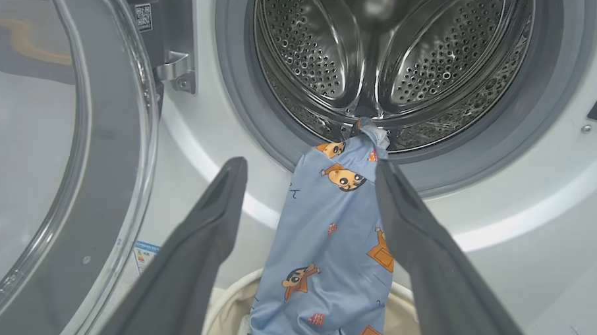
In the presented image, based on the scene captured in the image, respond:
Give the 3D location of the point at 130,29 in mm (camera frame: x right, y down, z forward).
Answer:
(-73, -60, 139)

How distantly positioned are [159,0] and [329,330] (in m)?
0.392

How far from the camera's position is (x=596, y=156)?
11.34 inches

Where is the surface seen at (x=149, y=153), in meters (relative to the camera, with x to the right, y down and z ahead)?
(-0.083, -0.008, 0.187)

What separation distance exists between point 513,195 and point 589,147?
0.087 meters

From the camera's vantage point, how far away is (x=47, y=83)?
0.641 ft

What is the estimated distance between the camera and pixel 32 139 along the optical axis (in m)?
0.205

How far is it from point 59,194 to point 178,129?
151mm

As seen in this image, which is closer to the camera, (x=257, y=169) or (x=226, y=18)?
(x=226, y=18)

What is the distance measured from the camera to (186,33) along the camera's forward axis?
0.302 metres

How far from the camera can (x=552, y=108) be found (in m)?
0.273

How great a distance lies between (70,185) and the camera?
24.2 cm

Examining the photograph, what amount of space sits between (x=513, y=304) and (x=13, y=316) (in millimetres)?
524

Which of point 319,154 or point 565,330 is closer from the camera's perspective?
point 319,154

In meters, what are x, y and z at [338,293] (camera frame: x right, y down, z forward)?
(0.048, 0.149, 0.398)

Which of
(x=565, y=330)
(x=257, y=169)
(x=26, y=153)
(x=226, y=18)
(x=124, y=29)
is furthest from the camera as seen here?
(x=565, y=330)

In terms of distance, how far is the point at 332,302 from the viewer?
0.395 metres

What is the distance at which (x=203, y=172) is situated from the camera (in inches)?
15.60

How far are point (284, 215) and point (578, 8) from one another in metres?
0.336

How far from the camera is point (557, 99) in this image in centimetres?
26.5

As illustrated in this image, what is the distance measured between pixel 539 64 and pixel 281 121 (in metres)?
0.270

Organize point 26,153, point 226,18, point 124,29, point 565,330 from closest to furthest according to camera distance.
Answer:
point 124,29 < point 26,153 < point 226,18 < point 565,330

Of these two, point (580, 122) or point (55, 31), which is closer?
point (55, 31)
